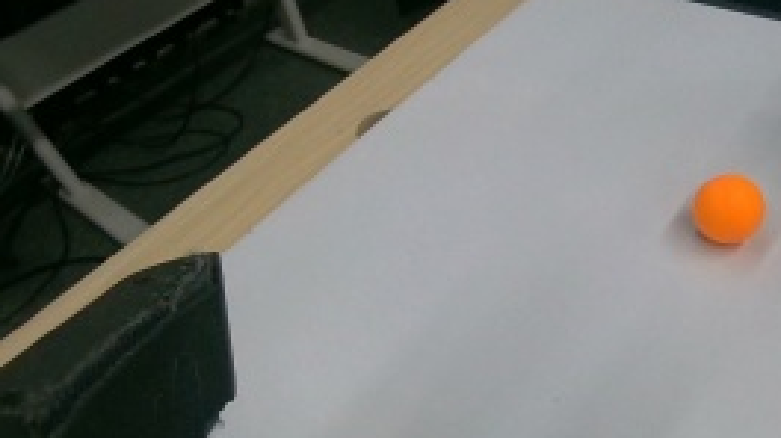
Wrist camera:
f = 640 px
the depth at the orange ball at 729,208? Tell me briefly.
The estimated depth of the orange ball at 729,208 from the camera is 36 centimetres.

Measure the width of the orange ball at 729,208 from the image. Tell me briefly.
The real width of the orange ball at 729,208 is roughly 4 centimetres.

